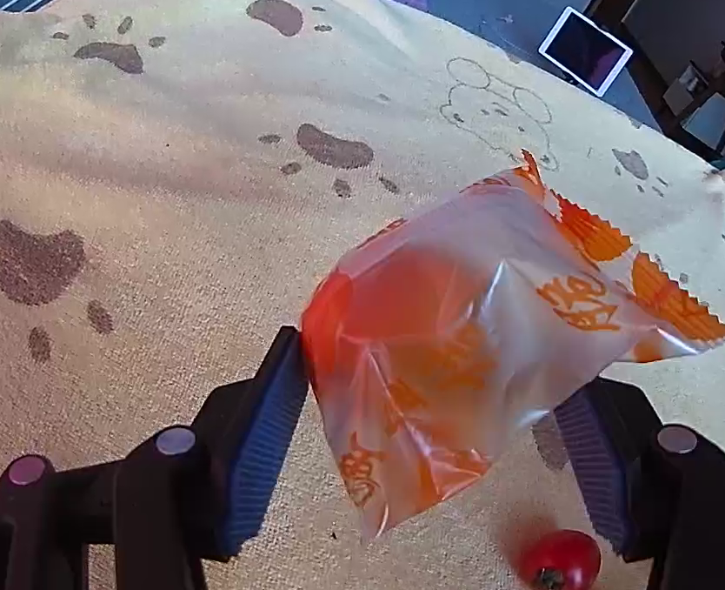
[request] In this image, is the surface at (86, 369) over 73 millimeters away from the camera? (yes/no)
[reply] yes
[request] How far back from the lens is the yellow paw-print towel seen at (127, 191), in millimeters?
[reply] 211
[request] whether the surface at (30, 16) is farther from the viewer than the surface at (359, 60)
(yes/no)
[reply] no
